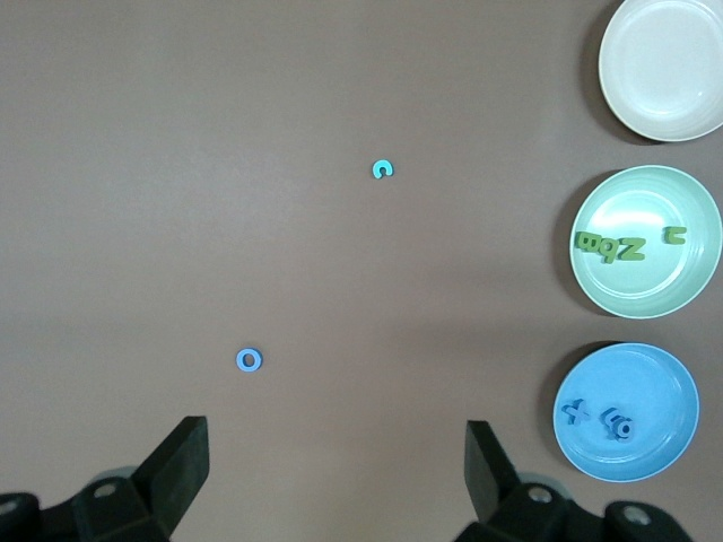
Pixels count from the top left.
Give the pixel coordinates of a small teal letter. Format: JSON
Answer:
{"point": [384, 168]}
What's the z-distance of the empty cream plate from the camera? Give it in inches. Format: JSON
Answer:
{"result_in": 21.9}
